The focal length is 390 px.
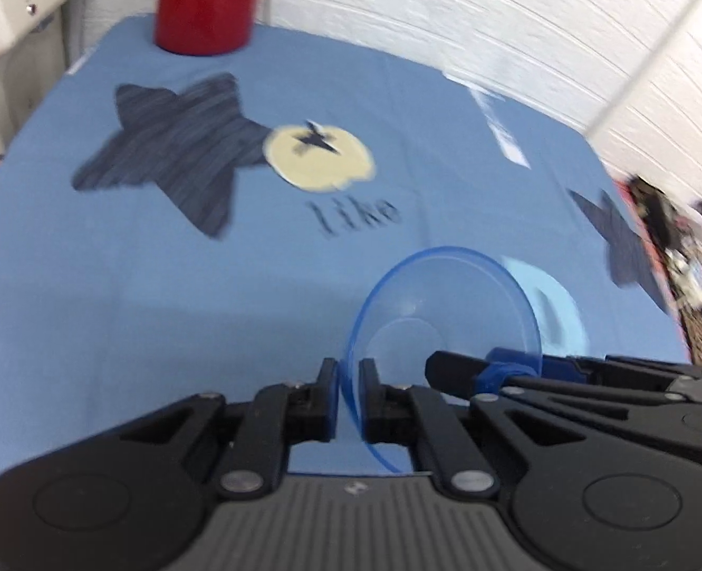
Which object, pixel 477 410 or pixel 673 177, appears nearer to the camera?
pixel 477 410

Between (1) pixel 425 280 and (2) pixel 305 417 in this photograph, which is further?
(1) pixel 425 280

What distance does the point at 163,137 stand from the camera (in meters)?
0.322

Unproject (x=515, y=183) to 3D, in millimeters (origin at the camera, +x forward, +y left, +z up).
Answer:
(468, -214, 132)

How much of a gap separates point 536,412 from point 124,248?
0.282 metres

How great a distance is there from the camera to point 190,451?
0.225 ft

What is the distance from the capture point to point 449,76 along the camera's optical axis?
57.4 cm

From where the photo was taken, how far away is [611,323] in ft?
1.309

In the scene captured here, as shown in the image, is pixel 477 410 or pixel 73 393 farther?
pixel 73 393

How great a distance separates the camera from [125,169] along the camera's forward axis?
0.292 metres

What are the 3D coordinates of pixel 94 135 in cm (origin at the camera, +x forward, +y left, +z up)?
(29.7, 24.7, 14.0)

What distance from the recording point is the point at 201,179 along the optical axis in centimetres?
31.2

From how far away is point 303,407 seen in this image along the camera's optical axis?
10.1 cm

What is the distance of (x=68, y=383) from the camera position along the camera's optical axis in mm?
201

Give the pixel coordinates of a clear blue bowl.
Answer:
[445,308]

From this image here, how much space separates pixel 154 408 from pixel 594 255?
520 millimetres

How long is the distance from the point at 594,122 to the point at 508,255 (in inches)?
21.20

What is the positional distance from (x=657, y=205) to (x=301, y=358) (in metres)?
0.935
